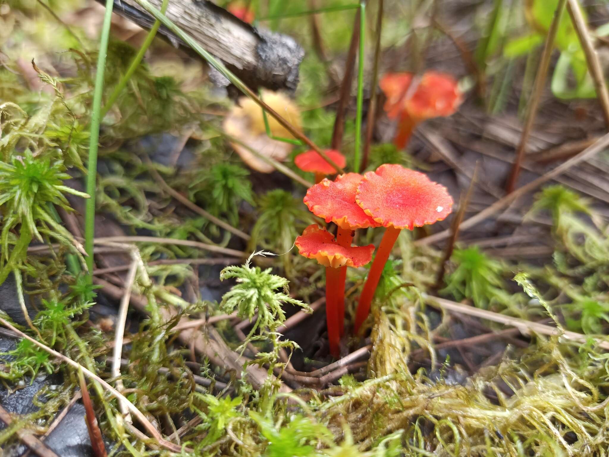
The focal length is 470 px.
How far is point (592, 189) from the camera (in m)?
0.166
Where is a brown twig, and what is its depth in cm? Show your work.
Position in the image: (195, 337)
Edge pixels: (95, 277), (283, 387)
Apparent size = √((283 - 95)² + (387 - 277)²) = 218 px
Physical size ≈ 5.2 cm
Depth = focal length · physical size / apparent size = 470 · 5.2 / 218 = 11.2 cm
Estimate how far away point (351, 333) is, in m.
0.124
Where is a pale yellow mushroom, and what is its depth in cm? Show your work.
Position in the image: (256, 130)
Edge pixels: (248, 165), (276, 92)
Apparent size = √((276 - 248)² + (165 - 92)²) = 78 px
Physical size ≈ 2.6 cm
Depth = focal length · physical size / apparent size = 470 · 2.6 / 78 = 15.7 cm
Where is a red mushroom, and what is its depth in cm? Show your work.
Position in the image: (396, 214)
Edge pixels: (355, 329), (413, 171)
Apparent size = √((413 - 355)² + (329 - 171)²) = 168 px
Physical size ≈ 3.6 cm
Depth = focal length · physical size / apparent size = 470 · 3.6 / 168 = 10.1 cm
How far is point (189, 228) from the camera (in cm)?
14.1
